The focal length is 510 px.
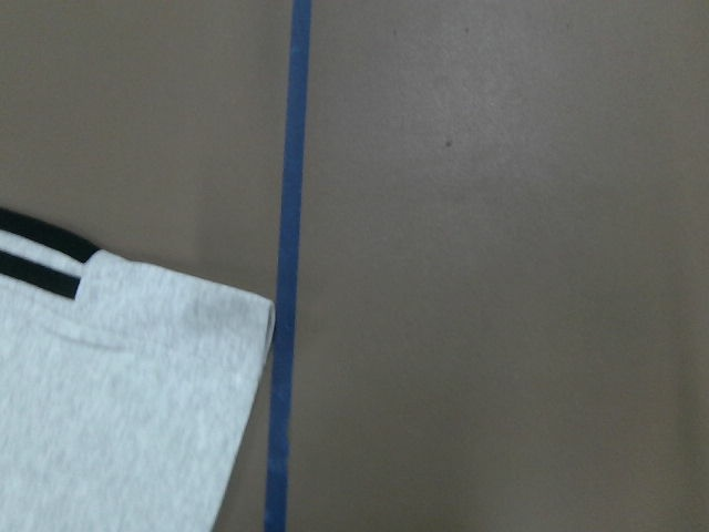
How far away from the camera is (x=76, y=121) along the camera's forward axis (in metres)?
0.272

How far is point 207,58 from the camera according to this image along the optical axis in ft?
0.885

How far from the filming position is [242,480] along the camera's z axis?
0.234 m

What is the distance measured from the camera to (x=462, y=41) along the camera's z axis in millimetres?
256

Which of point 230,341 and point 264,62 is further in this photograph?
point 264,62

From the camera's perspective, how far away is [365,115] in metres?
0.255

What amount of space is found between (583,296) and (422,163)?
0.096 m

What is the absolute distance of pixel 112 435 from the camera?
0.243m

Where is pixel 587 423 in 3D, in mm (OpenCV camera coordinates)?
(101, 69, 222)

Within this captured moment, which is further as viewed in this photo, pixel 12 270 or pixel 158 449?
pixel 12 270

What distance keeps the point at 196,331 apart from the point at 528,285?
0.517 ft

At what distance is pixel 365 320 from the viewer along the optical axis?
240mm

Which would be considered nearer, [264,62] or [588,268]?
[588,268]

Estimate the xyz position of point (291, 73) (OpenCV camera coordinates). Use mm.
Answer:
(-33, -98, 263)

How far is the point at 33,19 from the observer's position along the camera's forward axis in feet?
0.935

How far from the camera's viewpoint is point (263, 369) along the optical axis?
0.241m

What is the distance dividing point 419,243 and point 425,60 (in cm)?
9.3

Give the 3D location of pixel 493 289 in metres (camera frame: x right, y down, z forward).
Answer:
(0.063, 0.012, 0.236)

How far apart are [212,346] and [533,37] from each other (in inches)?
8.55

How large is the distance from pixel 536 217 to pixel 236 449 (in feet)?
0.576

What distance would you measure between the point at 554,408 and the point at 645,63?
16.9 centimetres
